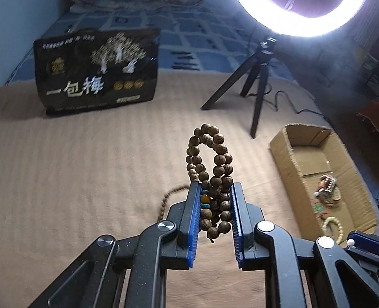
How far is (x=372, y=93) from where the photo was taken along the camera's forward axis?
1871mm

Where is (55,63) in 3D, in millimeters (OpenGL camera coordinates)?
(-235, 144, -254)

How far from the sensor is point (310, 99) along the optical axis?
560 millimetres

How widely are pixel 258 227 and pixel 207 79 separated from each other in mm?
461

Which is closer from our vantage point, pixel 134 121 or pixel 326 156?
pixel 134 121

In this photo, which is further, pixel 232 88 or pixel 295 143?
pixel 232 88

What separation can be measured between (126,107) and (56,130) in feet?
0.491

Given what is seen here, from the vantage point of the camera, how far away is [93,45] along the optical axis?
0.879 ft

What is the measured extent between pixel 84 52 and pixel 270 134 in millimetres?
407

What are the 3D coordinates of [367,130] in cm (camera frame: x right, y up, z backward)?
(151.3, 16.7, -119.0)

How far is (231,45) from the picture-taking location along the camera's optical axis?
69.3 centimetres

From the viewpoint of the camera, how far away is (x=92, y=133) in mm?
324

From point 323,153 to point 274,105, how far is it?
18.2cm

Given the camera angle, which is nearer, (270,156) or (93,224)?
(93,224)

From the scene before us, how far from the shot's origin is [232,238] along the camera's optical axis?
26.9 centimetres

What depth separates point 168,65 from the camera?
512 millimetres

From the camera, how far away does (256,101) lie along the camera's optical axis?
364 millimetres
